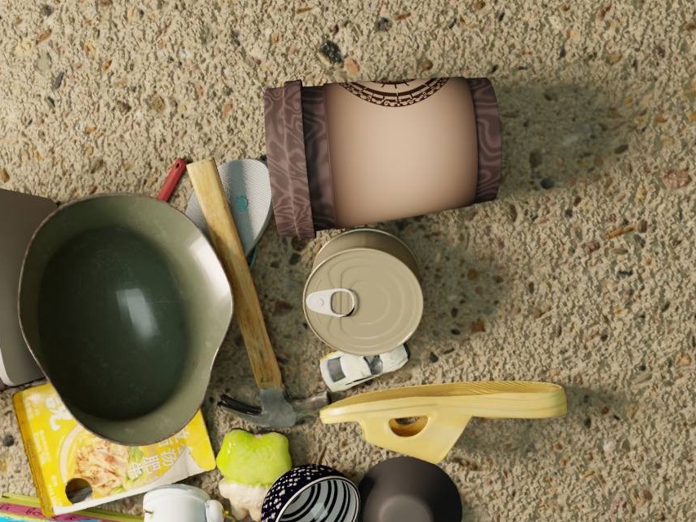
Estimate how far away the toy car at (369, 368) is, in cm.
87.7
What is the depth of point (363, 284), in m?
0.79
